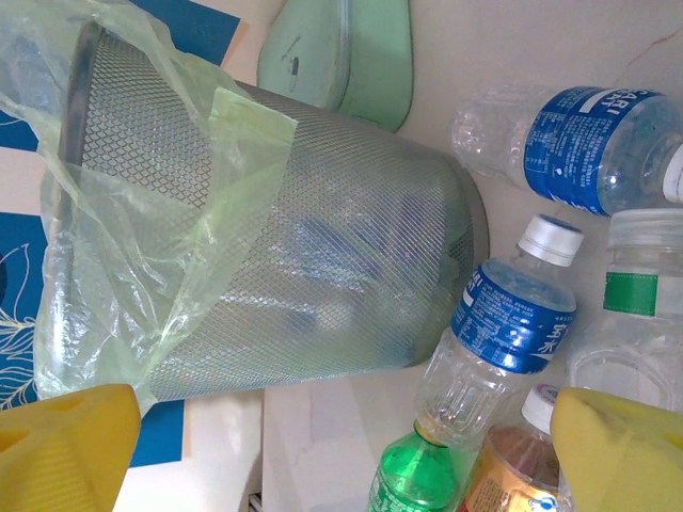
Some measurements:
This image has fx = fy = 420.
If the left and right halves of the photo were swapped, would the blue-labelled bottle at (x=513, y=317) end up in the left half? Return JSON.

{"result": "yes"}

If the items were listed from top to bottom as they appear in the image, would the blue-labelled bottle at (x=513, y=317) come before the green bottle at (x=416, y=472)? Return JSON.

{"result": "yes"}

